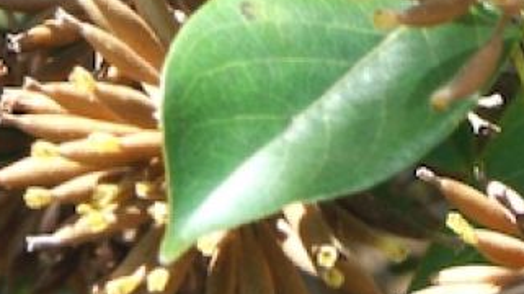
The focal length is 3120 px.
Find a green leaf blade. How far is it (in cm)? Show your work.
Pixel: (299, 97)
Opposite edges: (168, 162), (479, 22)
Apparent size = √((479 − 168)² + (162 − 22)²) = 341 px
Actual size ≈ 4.9 cm
Distance from the camera = focal length × actual size / apparent size = 3120 × 4.9 / 341 = 44.8 cm
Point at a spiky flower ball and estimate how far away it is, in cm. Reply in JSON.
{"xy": [129, 187], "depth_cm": 48.8}
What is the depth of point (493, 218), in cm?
47.0
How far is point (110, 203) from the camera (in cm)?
48.5
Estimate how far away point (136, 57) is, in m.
0.490
